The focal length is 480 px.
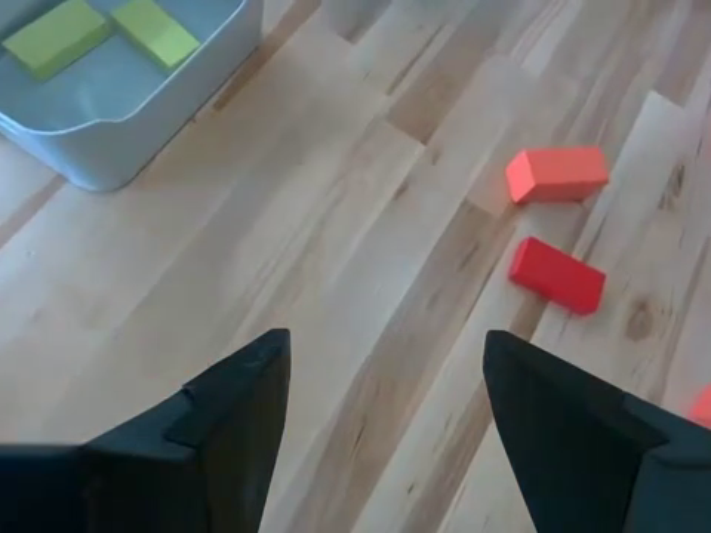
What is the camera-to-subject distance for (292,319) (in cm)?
30.2

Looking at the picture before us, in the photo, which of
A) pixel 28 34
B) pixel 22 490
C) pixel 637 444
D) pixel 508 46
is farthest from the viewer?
pixel 508 46

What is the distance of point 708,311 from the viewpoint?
351 millimetres

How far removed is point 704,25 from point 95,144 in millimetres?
527

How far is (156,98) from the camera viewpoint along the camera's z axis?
0.275 meters

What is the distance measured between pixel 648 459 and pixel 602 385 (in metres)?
0.022

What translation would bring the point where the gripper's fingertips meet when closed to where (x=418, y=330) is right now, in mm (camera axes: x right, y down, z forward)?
(31, 22, 202)

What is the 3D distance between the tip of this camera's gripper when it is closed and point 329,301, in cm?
20.1

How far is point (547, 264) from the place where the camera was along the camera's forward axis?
0.325 meters

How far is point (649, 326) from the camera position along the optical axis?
13.36 inches

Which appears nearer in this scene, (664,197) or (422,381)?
(422,381)

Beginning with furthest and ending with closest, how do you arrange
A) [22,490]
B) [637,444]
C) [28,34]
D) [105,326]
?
[28,34] → [105,326] → [637,444] → [22,490]

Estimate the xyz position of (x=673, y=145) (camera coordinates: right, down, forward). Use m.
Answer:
(0.263, -0.100, 0.395)

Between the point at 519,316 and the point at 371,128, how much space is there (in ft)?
0.560

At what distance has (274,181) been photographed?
0.328 meters

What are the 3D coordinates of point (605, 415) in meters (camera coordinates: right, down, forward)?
(0.035, 0.021, 0.067)

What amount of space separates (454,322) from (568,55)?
26.1 centimetres

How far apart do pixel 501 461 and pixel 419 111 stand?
251 mm

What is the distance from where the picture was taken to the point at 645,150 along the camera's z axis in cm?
38.9

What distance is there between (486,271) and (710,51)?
325mm

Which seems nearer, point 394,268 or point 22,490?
point 22,490

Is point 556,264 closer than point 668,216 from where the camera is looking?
Yes

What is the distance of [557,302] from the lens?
0.330 meters

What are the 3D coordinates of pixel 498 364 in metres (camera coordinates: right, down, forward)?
(0.029, 0.020, 0.099)

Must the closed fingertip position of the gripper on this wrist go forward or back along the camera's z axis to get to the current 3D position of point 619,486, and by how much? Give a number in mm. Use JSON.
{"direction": "back", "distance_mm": 47}

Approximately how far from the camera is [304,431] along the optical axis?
28.2 cm

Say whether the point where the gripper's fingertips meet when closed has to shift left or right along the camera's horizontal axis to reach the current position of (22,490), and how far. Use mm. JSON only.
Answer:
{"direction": "left", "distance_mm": 34}
